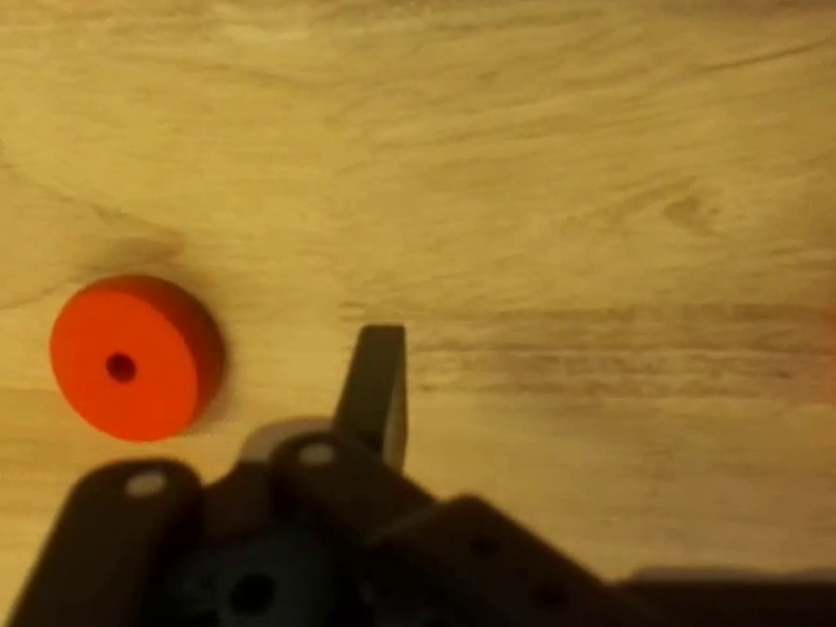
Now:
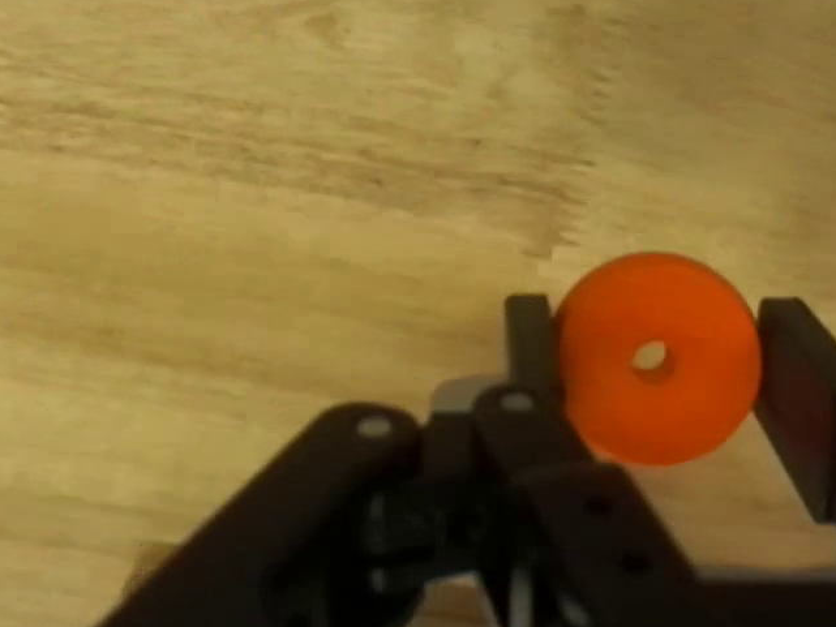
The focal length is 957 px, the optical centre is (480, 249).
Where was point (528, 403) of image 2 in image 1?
on the gripper
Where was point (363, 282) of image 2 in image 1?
[785, 486]
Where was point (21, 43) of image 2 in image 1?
[370, 291]
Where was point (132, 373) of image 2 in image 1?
hidden
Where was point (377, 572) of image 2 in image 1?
on the gripper
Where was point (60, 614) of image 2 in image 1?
out of view
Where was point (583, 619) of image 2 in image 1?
on the gripper
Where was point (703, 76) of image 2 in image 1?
out of view
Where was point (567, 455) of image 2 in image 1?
on the gripper
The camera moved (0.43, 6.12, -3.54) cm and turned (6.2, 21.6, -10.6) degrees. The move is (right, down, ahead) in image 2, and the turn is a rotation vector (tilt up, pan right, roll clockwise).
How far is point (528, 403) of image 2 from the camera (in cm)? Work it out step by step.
Match in image 1: it moves with the camera, so can't triangulate
Depth ≈ 12.6 cm
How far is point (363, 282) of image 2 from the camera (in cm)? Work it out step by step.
Match in image 1: (785, 486)
Lens distortion: small
Corrected for the turn = (785, 486) rotated by (-6.2, -21.6, 10.6) degrees = (362, 608)
Parallax in y = 608 - 282 = 326 px
Pixels from centre = 608 - 249 = 359 px
Depth = (focal length * move down - pixels from centre * move ahead) / parallax = (957 * 6.12 - 359 * (-3.54)) / 326 = (5856.84 - (-1270.86)) / 326 = 7127.7 / 326 = 21.9 cm
